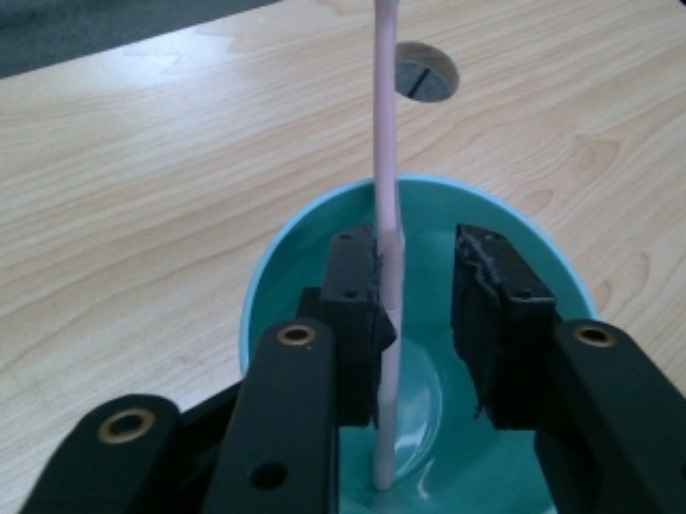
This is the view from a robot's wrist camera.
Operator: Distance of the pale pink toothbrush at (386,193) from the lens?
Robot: Approx. 4.1 inches.
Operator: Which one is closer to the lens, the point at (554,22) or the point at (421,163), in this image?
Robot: The point at (421,163).
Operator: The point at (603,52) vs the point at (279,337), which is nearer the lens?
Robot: The point at (279,337).
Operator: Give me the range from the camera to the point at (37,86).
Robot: Approx. 9.5 inches.
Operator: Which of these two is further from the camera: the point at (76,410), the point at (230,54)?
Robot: The point at (230,54).
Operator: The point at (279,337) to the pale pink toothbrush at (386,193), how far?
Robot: Approx. 1.8 inches.
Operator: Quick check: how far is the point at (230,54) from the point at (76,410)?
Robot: Approx. 7.8 inches.
